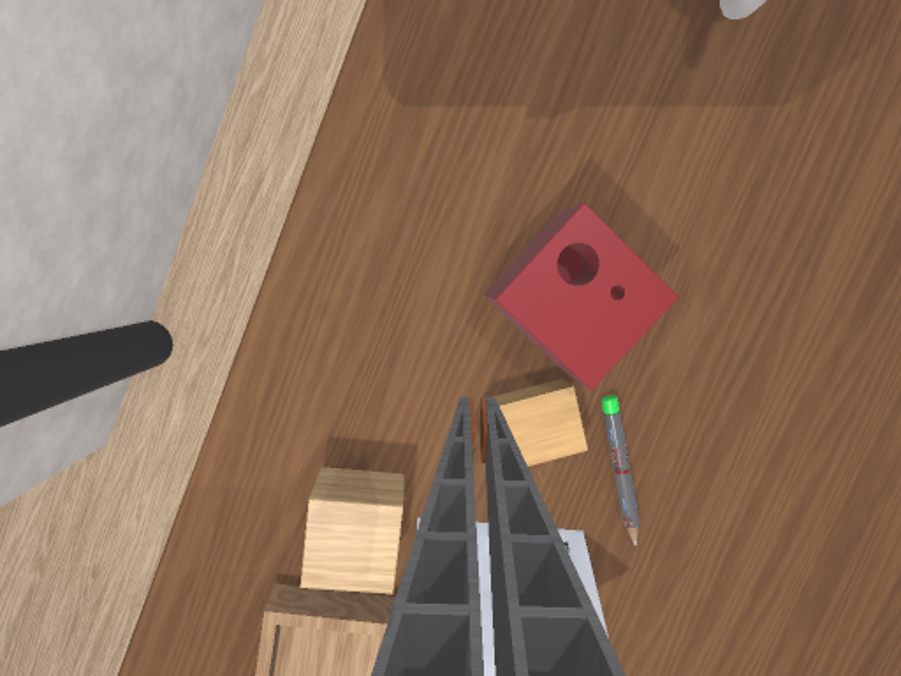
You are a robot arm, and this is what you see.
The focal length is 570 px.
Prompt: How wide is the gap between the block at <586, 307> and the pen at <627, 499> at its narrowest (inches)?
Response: approx. 1.1 in

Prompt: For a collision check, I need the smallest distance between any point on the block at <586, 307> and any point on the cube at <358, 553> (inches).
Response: approx. 4.9 in

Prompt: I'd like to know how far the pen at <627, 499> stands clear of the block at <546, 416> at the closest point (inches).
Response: approx. 0.8 in

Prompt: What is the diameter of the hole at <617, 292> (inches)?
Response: approx. 0.3 in

